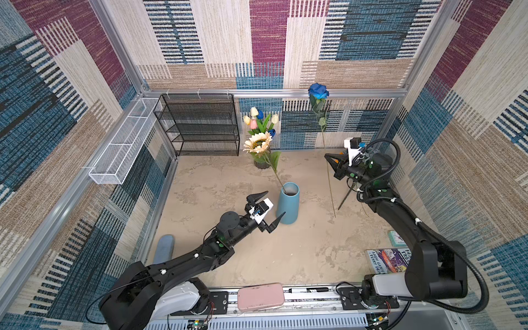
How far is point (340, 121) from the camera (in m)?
1.150
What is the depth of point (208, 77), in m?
0.927
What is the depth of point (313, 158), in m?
1.212
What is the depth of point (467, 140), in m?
0.691
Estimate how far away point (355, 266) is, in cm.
83.2
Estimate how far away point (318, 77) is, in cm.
94.8
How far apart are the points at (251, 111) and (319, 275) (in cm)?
73.8
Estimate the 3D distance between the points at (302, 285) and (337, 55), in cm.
93.6
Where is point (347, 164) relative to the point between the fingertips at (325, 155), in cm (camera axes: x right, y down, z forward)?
5.0, 3.8, -8.8
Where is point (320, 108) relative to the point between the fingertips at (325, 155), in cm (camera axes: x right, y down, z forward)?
-3.6, -16.0, -6.4
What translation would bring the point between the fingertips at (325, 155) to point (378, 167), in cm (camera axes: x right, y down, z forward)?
11.3, 4.8, -16.5
